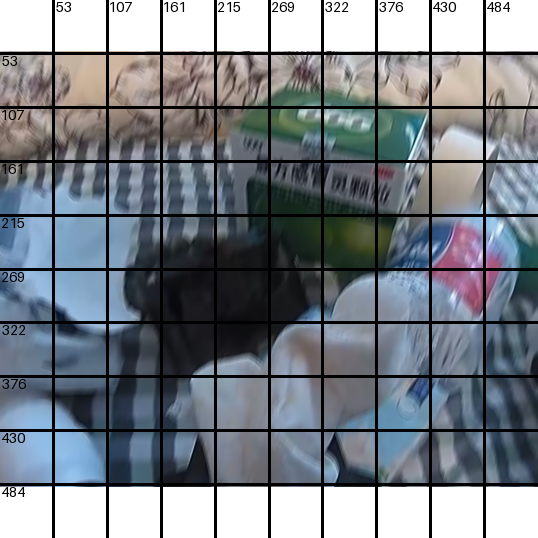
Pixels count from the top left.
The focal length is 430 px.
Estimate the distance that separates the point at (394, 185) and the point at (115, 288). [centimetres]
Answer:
13.3 cm.
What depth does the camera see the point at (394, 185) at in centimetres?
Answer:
18.9 cm.
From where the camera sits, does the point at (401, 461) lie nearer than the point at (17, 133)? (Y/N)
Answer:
Y.
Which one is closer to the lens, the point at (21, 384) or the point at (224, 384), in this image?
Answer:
The point at (224, 384).
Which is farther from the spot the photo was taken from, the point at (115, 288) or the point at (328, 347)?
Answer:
The point at (115, 288).
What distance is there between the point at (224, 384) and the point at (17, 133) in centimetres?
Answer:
31.7 cm.
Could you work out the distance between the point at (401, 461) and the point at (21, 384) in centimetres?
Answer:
14.3 cm.
